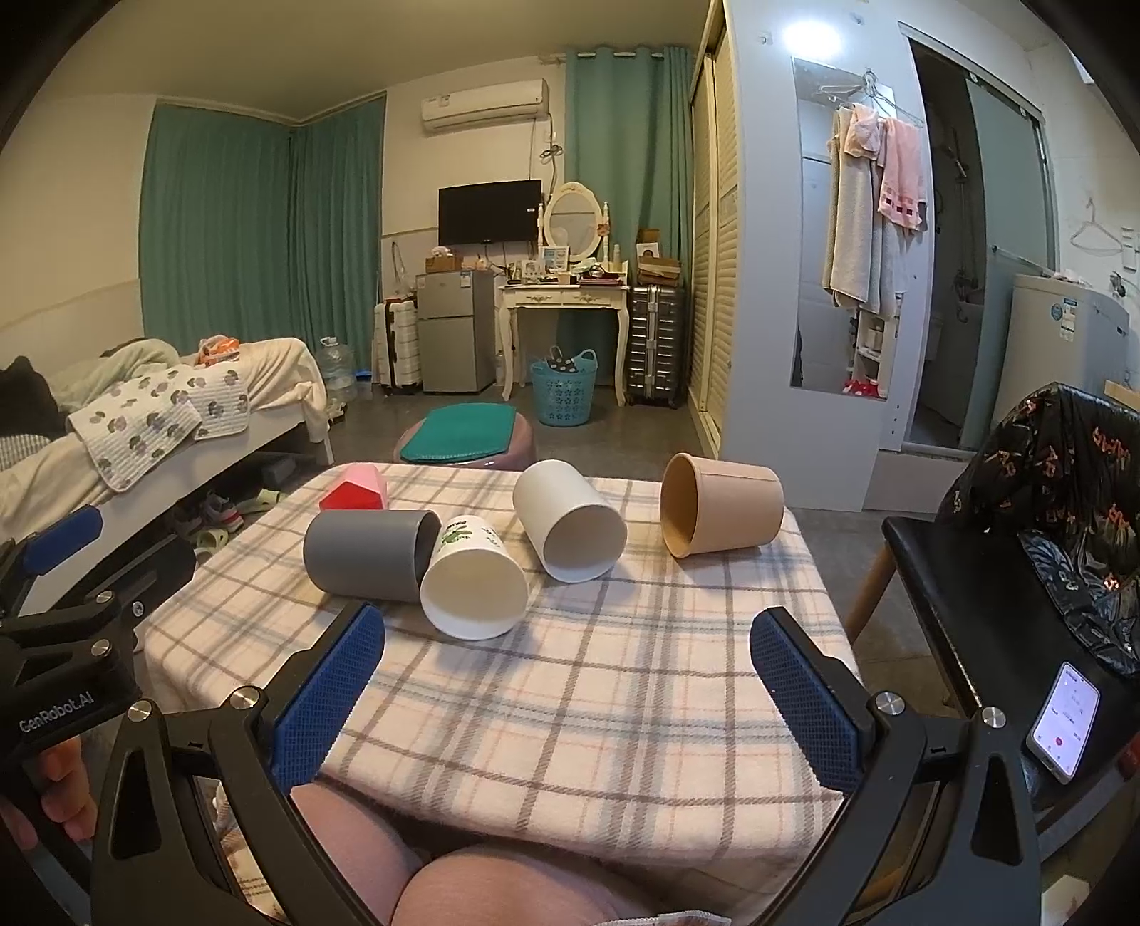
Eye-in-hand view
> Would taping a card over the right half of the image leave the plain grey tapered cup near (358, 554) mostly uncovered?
yes
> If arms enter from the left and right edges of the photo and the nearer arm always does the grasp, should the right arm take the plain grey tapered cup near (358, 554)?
no
